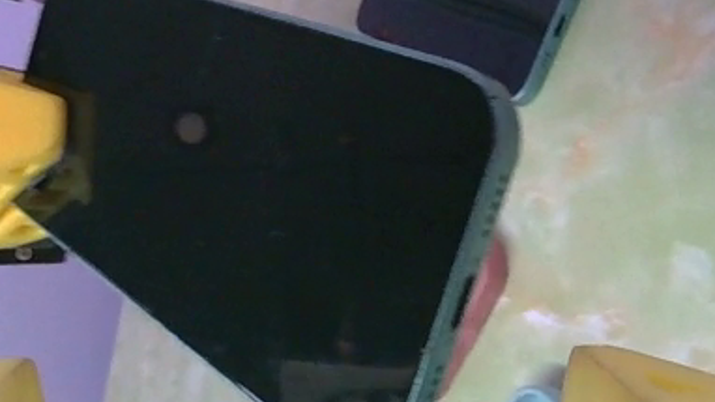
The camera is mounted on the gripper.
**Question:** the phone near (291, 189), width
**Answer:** About 6.9 centimetres.

